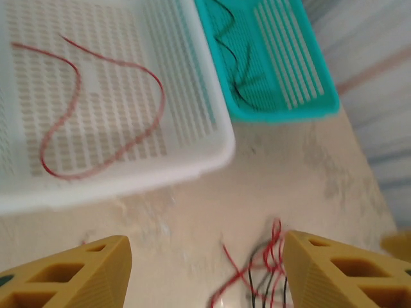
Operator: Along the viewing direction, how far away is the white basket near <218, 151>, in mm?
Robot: 299 mm
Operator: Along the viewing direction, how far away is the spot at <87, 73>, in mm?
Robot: 344 mm
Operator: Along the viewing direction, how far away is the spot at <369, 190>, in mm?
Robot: 610 mm
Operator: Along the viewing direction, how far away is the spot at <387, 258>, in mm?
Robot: 69 mm
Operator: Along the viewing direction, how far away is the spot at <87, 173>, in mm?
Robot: 309 mm
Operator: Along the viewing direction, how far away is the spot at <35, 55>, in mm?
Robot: 318 mm
